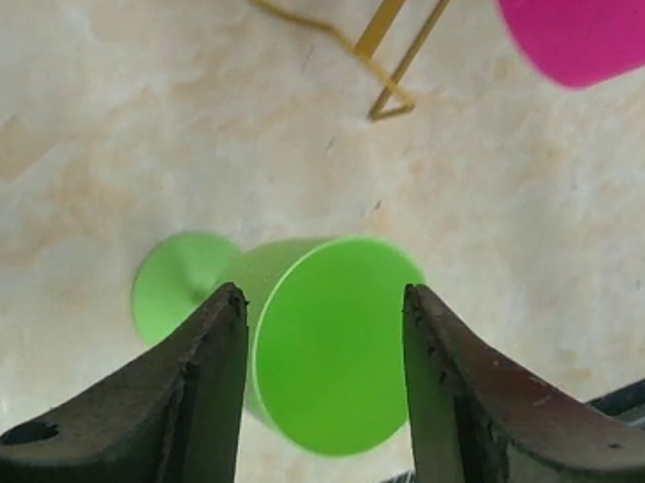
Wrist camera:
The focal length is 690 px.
Q: Report the depth value at pixel column 256, row 148. I need it in mm.
A: About 415 millimeters
Q: How far back from the lens is pixel column 41, row 478? I need it in mm.
A: About 46 millimeters
Q: farther from camera: pixel column 314, row 111 than pixel column 545, row 450? Write 1 for yes and 0 for no.
A: 1
Q: How far off is pixel column 326, row 378 from whoever took this picture? I need it in mm.
A: About 302 millimeters
Q: Tell me the distance from the viewpoint to pixel column 518, row 289. I need it in mm.
A: About 534 millimeters
Q: Is the camera more than 30 millimeters away from pixel column 578, row 438? Write 1 for yes and 0 for no.
A: 1
Q: For the log: distance between pixel column 578, row 438 and pixel column 326, row 378? I need it in mm.
A: About 235 millimeters
